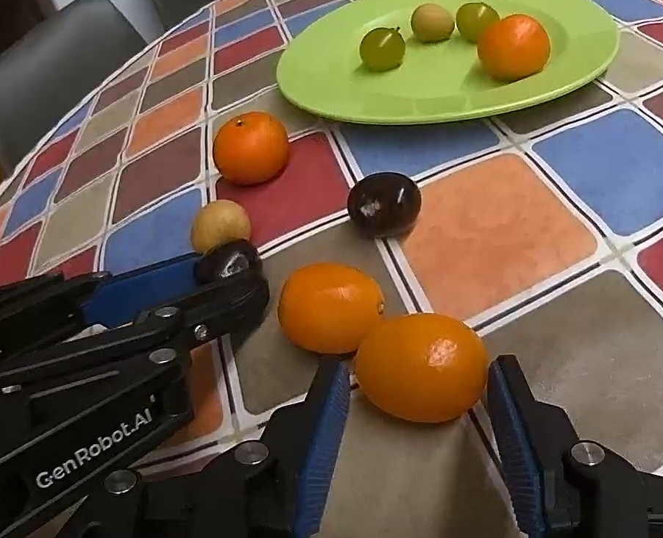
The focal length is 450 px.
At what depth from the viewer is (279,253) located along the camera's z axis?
0.20 m

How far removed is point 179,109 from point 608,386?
34.0 centimetres

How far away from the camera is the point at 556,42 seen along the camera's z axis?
226mm

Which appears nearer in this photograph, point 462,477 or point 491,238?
point 462,477

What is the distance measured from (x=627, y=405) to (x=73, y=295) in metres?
0.19

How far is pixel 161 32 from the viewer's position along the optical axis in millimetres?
992

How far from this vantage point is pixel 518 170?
0.18 m

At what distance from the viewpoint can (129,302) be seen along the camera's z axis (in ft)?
0.54

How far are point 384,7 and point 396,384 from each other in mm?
305

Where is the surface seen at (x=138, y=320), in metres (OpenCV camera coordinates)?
(-0.056, 0.015, 0.121)

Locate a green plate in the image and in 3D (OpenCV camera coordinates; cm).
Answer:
[338,92], at (0.2, -9.8, 24.0)

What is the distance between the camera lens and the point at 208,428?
154 millimetres

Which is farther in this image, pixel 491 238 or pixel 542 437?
pixel 491 238

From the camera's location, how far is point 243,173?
218 mm

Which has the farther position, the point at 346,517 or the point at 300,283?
the point at 300,283

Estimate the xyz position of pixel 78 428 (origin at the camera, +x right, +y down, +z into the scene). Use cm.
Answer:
(-5.7, 3.5, 8.4)

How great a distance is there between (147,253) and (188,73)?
23.6cm

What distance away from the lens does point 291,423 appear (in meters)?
0.10
